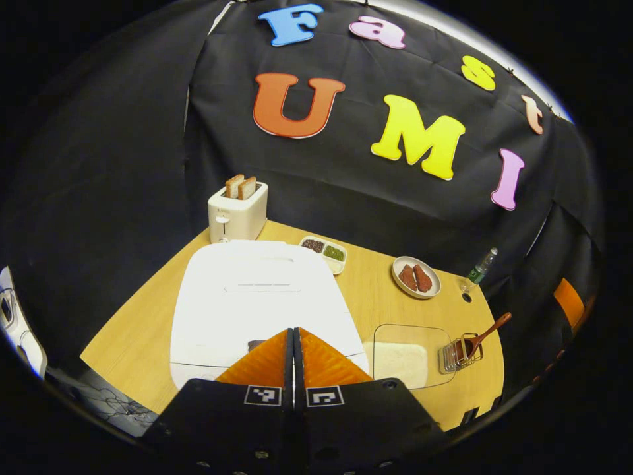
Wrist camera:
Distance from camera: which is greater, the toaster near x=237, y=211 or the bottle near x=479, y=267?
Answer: the bottle
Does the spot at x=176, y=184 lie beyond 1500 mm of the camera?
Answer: nope
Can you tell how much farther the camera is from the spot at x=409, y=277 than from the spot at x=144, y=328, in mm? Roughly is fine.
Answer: approximately 324 mm
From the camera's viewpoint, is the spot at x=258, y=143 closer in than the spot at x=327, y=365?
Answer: nope
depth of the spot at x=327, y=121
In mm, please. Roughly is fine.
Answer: approximately 597 mm
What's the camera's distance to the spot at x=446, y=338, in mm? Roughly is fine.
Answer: approximately 396 mm
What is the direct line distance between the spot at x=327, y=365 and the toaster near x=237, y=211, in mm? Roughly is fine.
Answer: approximately 431 mm
